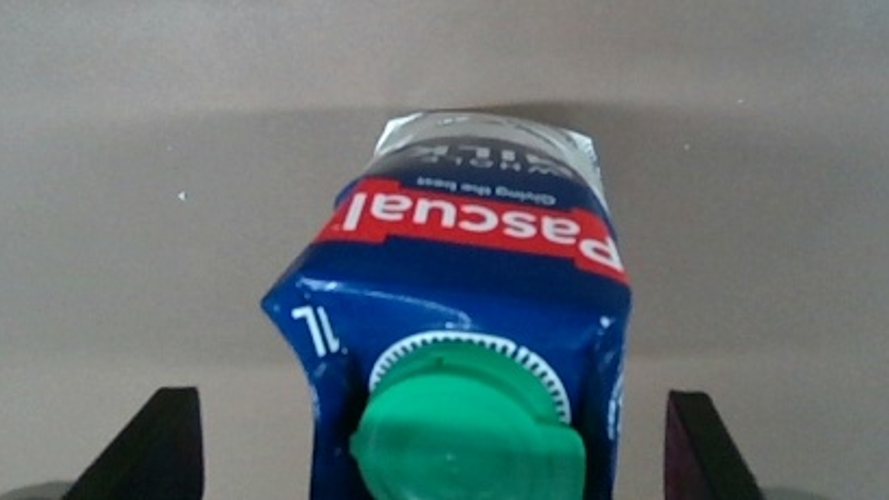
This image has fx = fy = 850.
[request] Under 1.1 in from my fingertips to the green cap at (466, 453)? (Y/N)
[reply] N
